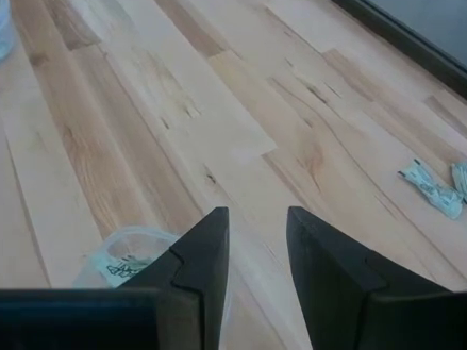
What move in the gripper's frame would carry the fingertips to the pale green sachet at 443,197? 181 mm to the right, 82 mm down, 178 mm forward
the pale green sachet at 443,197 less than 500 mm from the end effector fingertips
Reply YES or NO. YES
